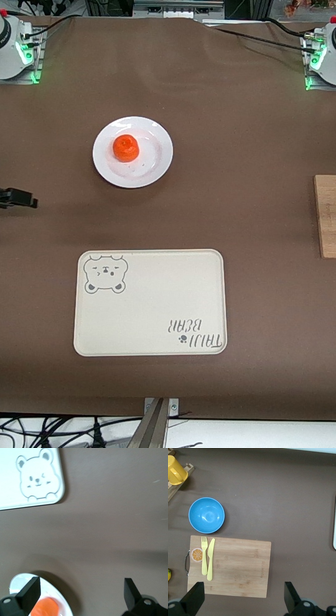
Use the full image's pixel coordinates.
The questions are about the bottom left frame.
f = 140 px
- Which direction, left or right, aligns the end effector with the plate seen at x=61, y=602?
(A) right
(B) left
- (B) left
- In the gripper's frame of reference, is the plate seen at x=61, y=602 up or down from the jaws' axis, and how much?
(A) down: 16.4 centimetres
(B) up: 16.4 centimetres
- (A) down: 16.4 centimetres
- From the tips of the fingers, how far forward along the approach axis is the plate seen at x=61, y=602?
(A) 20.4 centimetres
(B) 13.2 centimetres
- (A) 20.4 centimetres
